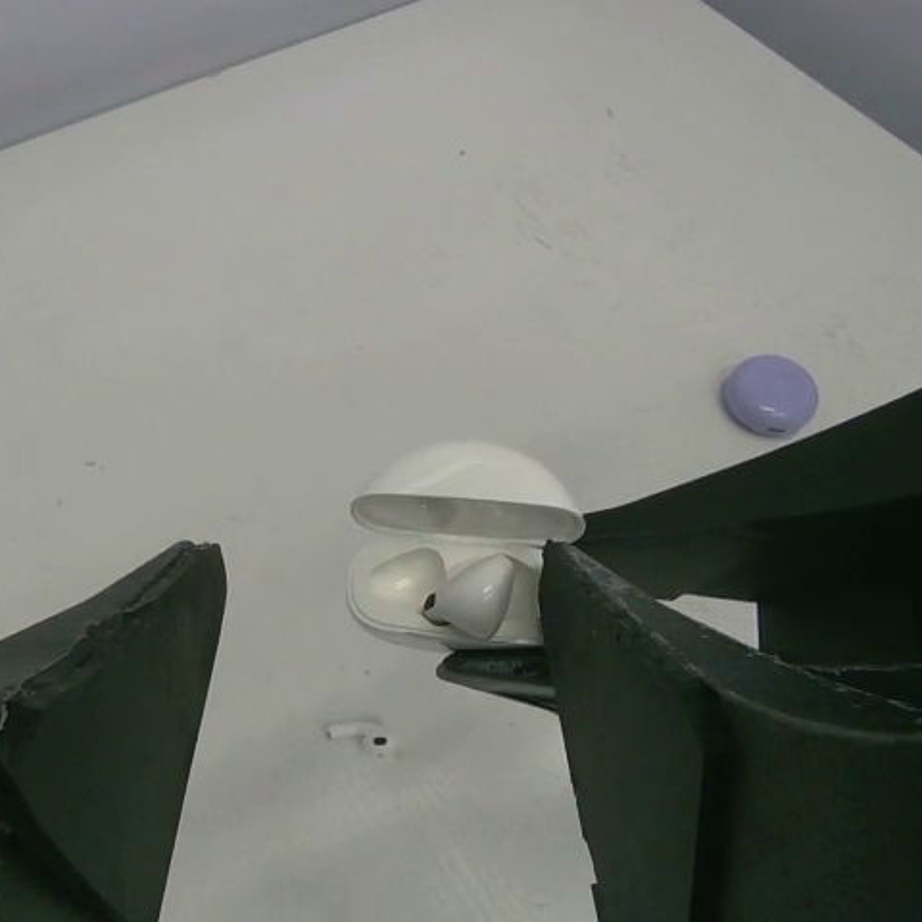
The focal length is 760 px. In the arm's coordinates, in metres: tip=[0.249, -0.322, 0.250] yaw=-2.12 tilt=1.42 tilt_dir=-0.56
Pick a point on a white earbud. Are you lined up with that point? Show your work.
White earbud: at (471, 604)
Where the gripper would land, going straight down: (374, 581)
Offset right in the picture ≈ 0.020 m
Offset up in the picture ≈ -0.008 m
Picture right, in the arm's axes = (cos(yaw), sin(yaw)) = (cos(-2.12), sin(-2.12)) = (-0.522, -0.853)
Picture up, in the arm's axes = (-sin(yaw), cos(yaw)) = (0.853, -0.522)
Move = offset right * picture right + offset up * picture up = 0.020 * (-0.522, -0.853) + (-0.008) * (0.853, -0.522) = (-0.017, -0.013) m
New position = tip + move = (0.249, -0.322) + (-0.017, -0.013) = (0.232, -0.335) m
Distance to move = sqrt((-0.017)^2 + (-0.013)^2) = 0.021 m
Lined up (within 0.02 m)? 0.021 >= 0.02, so no
